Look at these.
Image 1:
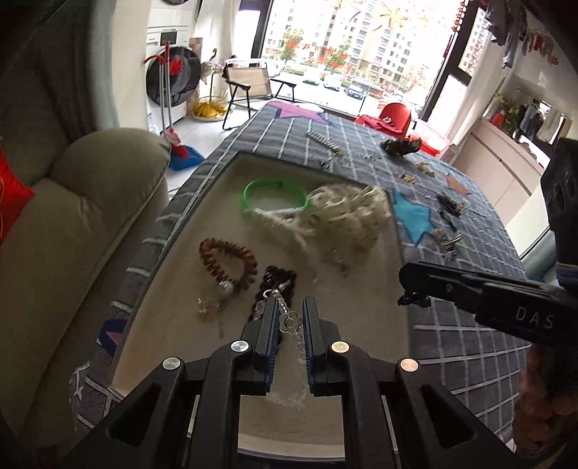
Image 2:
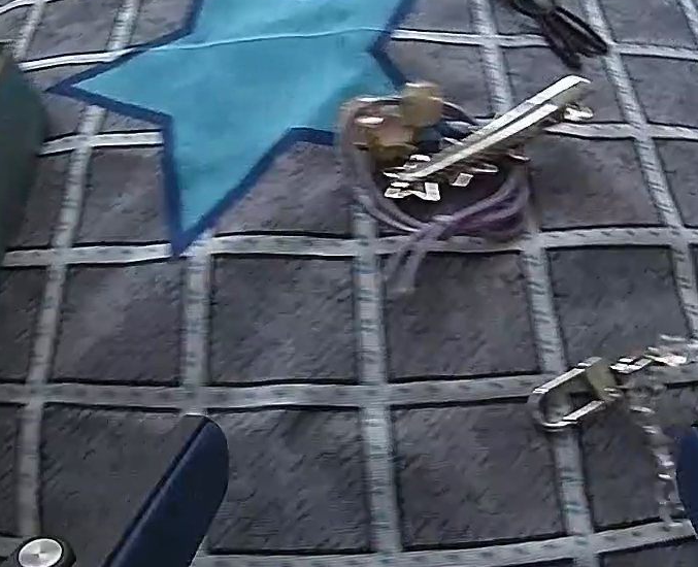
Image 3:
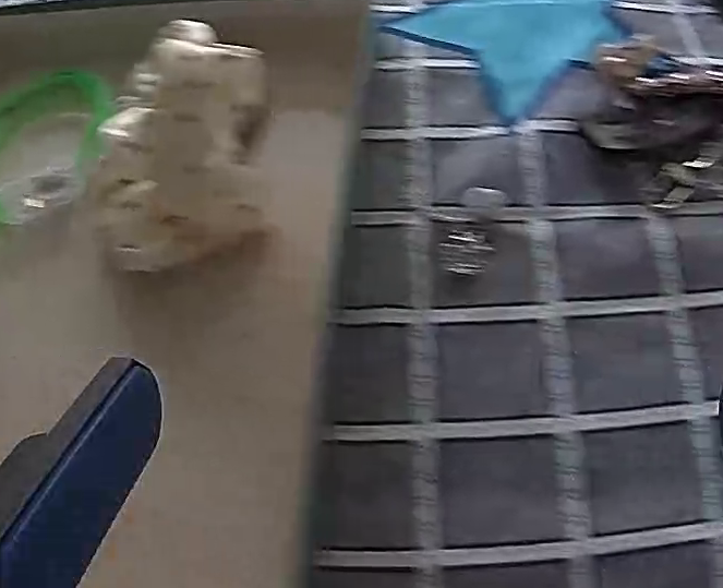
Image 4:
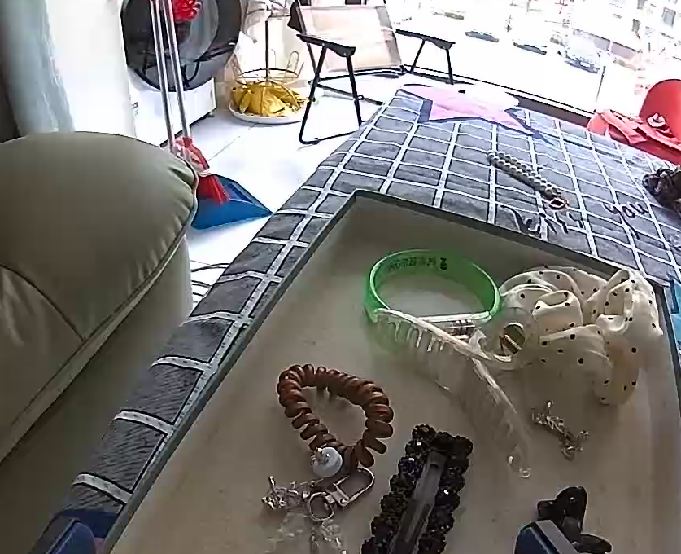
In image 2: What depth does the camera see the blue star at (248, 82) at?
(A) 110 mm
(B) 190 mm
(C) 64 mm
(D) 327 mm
(B)
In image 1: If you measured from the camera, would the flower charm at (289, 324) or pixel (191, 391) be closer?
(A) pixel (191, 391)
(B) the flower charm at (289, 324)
(A)
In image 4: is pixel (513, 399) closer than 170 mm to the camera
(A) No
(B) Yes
(A)
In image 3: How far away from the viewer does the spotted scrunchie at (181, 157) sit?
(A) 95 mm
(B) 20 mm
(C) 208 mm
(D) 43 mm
(C)
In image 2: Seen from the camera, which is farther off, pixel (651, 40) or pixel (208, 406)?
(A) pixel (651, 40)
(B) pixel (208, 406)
(A)
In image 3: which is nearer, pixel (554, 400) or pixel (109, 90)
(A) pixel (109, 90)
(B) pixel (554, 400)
(B)
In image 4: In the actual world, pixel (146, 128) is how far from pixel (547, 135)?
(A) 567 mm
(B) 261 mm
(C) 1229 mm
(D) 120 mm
(C)
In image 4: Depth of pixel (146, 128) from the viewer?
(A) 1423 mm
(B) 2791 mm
(A)
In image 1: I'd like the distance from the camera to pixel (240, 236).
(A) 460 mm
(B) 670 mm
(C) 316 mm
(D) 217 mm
(D)
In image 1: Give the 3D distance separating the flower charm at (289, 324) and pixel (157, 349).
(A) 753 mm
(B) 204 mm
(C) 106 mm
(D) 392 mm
(C)
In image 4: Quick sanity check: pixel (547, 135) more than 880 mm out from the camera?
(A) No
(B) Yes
(A)
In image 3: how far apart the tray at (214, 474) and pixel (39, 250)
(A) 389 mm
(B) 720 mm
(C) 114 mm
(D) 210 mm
(C)
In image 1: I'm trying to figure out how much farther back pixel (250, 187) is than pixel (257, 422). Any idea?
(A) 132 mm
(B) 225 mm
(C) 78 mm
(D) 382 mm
(A)
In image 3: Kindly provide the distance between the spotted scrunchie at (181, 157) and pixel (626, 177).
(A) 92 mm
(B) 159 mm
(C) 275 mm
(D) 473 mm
(B)
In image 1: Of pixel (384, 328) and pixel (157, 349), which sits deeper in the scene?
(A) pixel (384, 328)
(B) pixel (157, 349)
(A)
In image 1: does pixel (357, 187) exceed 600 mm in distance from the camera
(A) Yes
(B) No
(B)
